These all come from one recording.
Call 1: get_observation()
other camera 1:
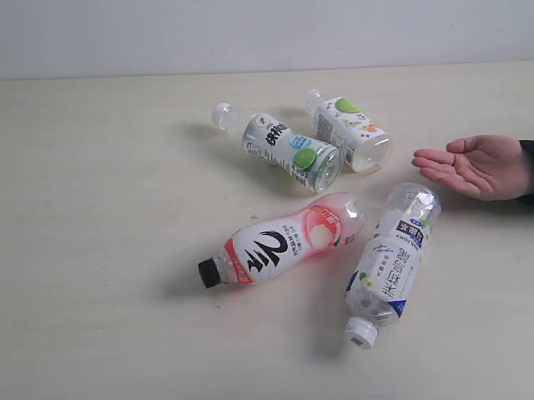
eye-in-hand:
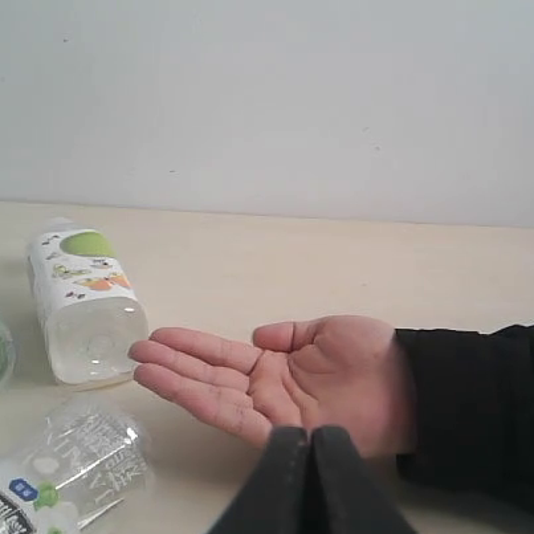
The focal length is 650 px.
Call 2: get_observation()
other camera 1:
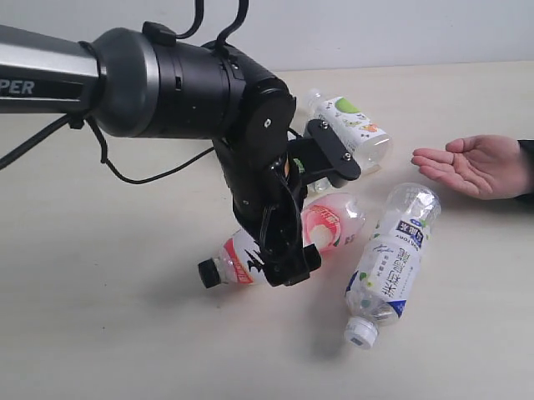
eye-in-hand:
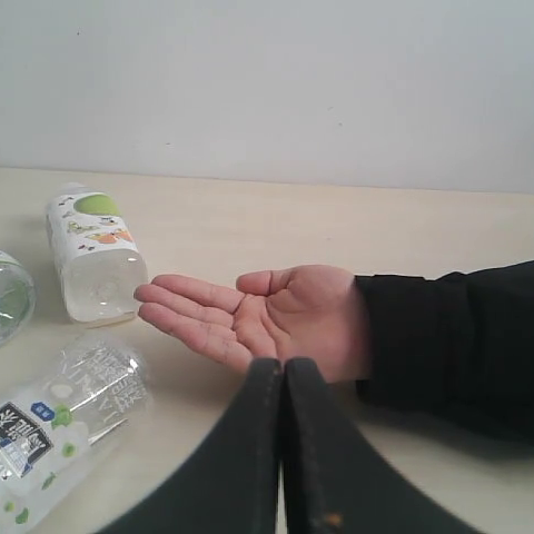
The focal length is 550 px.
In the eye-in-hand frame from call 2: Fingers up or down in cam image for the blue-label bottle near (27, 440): down
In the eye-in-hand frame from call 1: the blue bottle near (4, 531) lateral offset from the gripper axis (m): 0.120 to the left
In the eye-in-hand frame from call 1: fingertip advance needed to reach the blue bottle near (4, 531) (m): 0.116
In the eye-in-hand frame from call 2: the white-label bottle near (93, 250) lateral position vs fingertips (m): 0.136 to the left
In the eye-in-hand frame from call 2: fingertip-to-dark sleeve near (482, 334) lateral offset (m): 0.117 to the right
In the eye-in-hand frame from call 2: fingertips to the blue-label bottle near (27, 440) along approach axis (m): 0.118
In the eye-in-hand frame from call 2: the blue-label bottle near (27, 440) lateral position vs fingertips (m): 0.120 to the left
